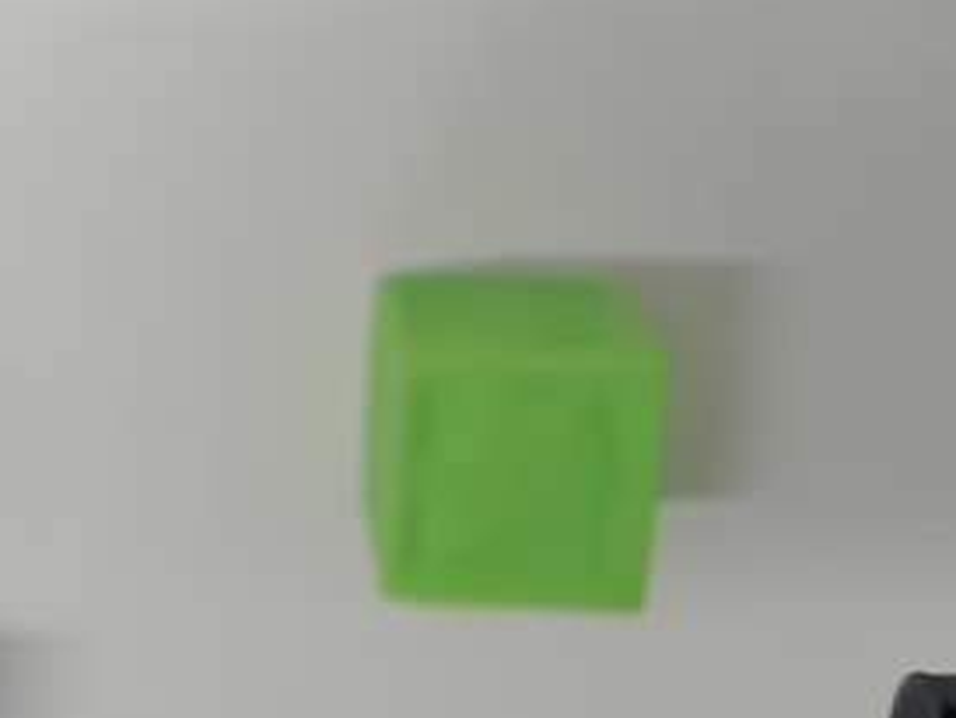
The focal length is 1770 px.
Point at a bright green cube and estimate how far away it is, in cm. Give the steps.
Pixel: (516, 380)
Edge pixels: (510, 605), (521, 276)
Size in the image = sqrt((521 - 510)^2 + (605 - 276)^2) = 329 px
Physical size: about 7.1 cm
Distance = focal length * physical size / size in the image = 1770 * 7.1 / 329 = 38.2 cm
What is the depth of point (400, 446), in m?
0.359
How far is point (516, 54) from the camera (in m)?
0.381
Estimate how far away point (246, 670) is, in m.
0.419
